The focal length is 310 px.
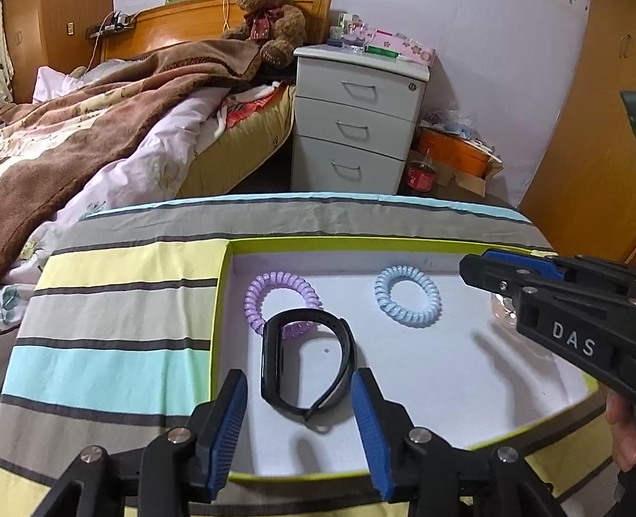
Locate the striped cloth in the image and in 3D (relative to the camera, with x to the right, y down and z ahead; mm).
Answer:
(114, 304), at (-154, 31, 193)

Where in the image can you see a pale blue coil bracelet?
[381,299]

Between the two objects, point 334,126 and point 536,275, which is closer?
point 536,275

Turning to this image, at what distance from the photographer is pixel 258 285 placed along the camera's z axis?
0.688 ft

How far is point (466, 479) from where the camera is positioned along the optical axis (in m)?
0.058

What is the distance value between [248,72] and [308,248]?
905mm

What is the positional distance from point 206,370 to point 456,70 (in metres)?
1.386

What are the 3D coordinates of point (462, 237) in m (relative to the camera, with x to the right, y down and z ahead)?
(0.154, -0.026, 0.300)

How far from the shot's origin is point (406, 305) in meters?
0.222

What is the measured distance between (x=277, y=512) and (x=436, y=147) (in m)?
1.200

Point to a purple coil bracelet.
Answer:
(255,299)

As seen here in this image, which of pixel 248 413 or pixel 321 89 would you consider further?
pixel 321 89

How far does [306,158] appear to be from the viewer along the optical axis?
1.037m

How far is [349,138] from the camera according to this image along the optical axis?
37.15 inches

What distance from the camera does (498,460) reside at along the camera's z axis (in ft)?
0.197

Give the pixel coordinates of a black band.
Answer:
[272, 359]

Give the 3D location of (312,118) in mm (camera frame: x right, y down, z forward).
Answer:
(-13, -462, 931)

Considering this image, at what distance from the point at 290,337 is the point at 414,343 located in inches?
3.40

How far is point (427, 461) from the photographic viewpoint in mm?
63

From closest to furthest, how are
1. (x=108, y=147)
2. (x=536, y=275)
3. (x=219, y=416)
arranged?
(x=219, y=416) → (x=536, y=275) → (x=108, y=147)

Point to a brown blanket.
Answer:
[54, 145]

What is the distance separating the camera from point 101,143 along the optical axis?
52.9 cm
